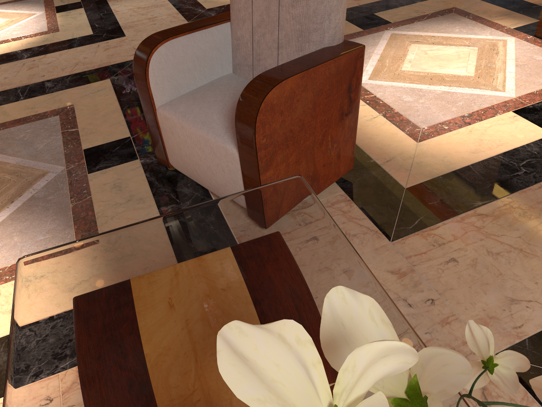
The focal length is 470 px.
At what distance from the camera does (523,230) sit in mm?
1689

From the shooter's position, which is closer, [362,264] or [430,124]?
[362,264]

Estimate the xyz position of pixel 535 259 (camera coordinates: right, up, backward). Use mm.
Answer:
(892, -252, -1582)

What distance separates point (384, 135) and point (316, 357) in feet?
6.78

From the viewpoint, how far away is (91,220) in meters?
1.94

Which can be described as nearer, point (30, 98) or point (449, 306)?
point (449, 306)

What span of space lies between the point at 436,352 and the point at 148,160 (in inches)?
78.6

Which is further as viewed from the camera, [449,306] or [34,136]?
[34,136]

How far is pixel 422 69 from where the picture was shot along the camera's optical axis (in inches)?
109

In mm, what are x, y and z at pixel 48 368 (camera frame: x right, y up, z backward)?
(-407, -336, -860)

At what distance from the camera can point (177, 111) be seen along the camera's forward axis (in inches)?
73.1

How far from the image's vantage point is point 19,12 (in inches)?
174

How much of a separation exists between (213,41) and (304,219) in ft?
3.74

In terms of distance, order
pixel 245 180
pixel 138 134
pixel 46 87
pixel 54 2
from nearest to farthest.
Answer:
pixel 245 180
pixel 138 134
pixel 46 87
pixel 54 2

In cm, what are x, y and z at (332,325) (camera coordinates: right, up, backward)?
(5, -12, -39)

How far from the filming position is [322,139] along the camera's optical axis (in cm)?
174

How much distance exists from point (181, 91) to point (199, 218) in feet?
3.13

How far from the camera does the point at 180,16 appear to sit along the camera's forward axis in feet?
12.8

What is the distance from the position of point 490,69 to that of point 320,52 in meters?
1.51

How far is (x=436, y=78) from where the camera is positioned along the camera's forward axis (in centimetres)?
266

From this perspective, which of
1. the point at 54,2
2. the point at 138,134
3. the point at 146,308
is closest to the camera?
the point at 146,308

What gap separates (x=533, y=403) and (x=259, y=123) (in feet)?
3.51

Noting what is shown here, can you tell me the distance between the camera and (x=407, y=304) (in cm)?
148
